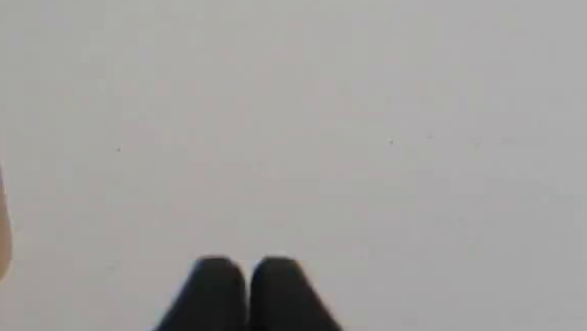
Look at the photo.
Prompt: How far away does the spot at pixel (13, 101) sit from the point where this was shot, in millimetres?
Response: 464 millimetres.

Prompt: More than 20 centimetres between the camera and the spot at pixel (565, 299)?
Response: Yes.

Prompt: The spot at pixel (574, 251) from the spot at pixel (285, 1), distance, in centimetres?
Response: 25.2 centimetres.

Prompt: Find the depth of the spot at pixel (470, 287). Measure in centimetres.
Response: 38.4 centimetres.

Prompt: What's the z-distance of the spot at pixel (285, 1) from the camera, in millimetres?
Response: 575 millimetres.

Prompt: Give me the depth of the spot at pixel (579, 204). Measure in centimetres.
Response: 43.5 centimetres.

